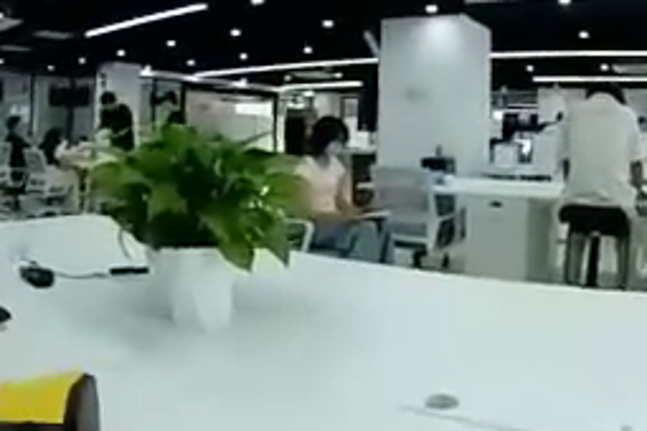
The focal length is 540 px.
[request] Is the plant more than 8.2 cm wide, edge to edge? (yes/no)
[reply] yes
